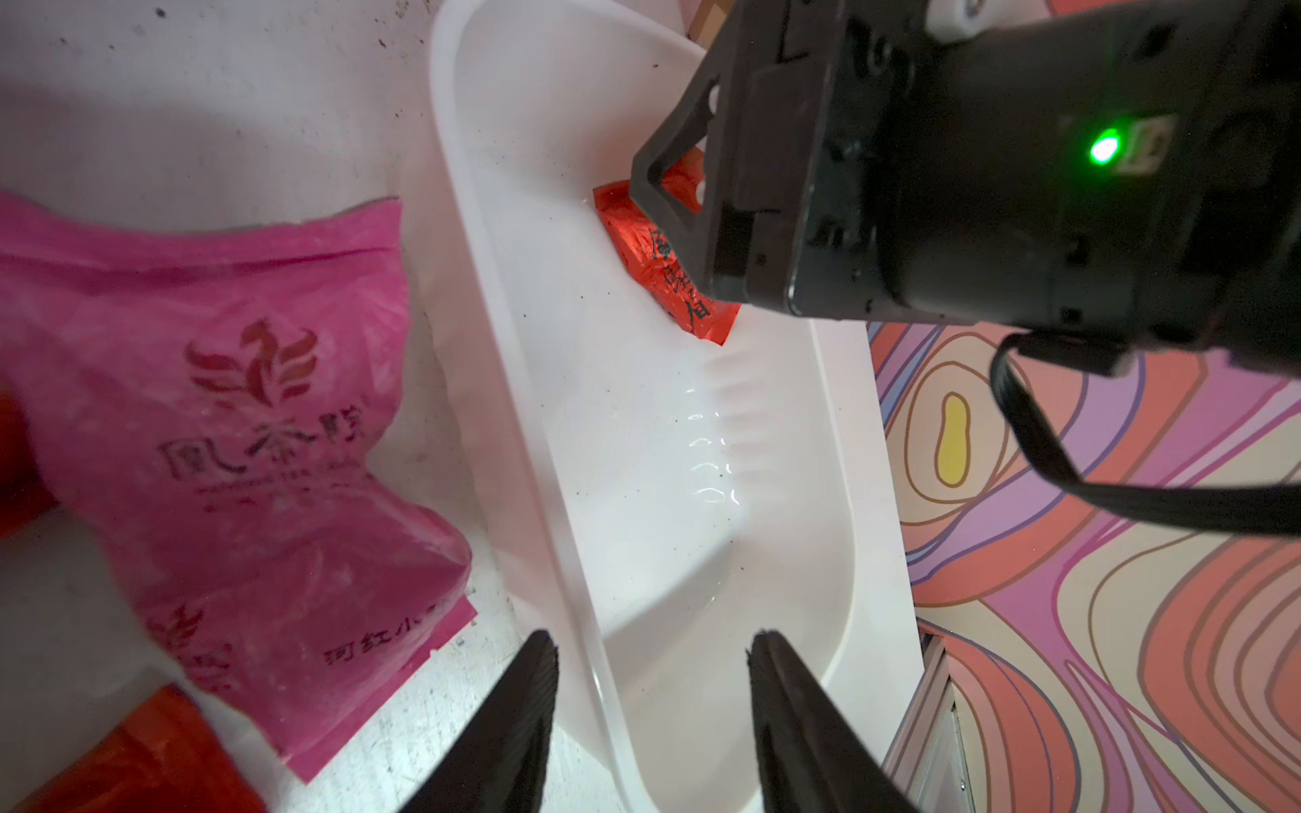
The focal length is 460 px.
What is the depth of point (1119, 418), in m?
0.40
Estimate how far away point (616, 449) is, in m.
0.20
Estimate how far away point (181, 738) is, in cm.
9.9
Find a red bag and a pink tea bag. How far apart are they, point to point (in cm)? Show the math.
Red bag: at (707, 317), depth ≈ 23.6 cm
Pink tea bag: at (200, 360), depth ≈ 10.0 cm
Offset in the image plane ≈ 13.2 cm
Depth offset = 23.6 - 10.0 = 13.6 cm
Straight-line distance = sqrt(offset in the image plane^2 + depth offset^2) = sqrt(13.2^2 + 13.6^2) = 19.0 cm
